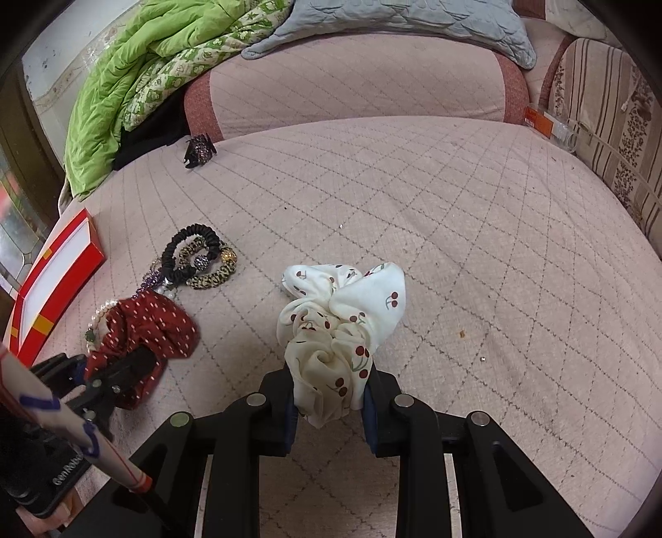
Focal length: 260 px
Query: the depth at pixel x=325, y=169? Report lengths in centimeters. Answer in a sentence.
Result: From the lens, pixel x=325, y=169 is about 27 cm away.
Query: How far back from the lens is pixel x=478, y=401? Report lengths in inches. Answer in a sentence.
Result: In this image, the depth of pixel x=478, y=401 is roughly 5 in.
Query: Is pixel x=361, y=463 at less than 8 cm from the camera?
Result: No.
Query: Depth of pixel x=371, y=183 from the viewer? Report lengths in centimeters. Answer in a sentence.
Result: The z-distance from the camera to pixel x=371, y=183 is 24 cm.
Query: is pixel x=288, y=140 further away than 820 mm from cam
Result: No.
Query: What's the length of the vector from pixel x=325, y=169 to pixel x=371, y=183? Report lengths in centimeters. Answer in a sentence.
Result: Pixel x=371, y=183 lies at a distance from pixel x=325, y=169 of about 6 cm.
